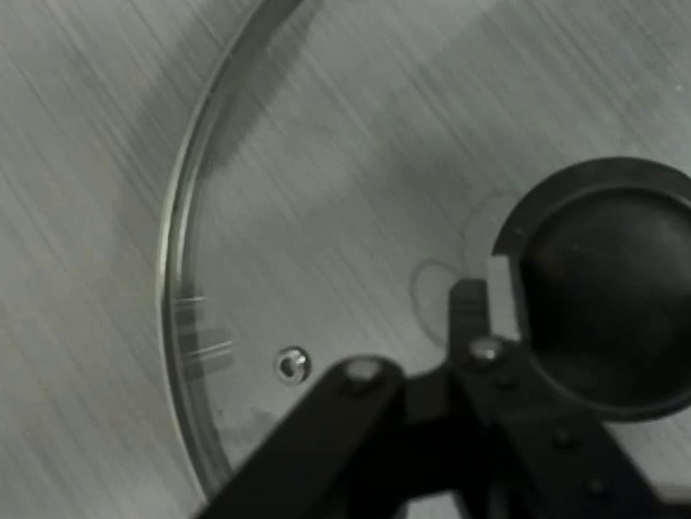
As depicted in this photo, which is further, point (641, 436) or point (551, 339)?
point (641, 436)

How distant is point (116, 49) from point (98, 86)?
0.01m

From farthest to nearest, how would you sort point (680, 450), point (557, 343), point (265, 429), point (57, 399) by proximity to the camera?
point (57, 399) → point (265, 429) → point (680, 450) → point (557, 343)

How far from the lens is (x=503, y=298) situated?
144 mm

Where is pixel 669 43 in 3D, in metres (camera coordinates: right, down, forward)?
(0.090, -0.061, 0.211)

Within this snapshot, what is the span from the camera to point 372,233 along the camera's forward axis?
23.4cm

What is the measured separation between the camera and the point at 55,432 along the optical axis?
10.46 inches

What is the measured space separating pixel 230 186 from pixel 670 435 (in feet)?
0.47

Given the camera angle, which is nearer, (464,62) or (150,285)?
(464,62)

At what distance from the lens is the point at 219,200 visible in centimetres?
24.5

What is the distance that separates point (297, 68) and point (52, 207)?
0.09 metres

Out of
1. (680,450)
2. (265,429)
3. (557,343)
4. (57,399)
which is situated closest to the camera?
(557,343)

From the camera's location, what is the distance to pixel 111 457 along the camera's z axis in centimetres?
26.0

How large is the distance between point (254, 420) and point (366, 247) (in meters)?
0.06

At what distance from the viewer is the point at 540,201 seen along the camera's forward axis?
16.6 centimetres

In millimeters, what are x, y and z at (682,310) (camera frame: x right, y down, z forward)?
(67, 10, 152)

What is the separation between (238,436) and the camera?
239mm

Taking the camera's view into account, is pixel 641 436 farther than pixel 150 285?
No

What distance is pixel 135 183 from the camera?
10.42 inches

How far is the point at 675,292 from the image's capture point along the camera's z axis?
15.2 centimetres

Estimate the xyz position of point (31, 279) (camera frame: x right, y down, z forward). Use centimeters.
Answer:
(-9.7, 0.6, 27.2)

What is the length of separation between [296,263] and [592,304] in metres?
0.10
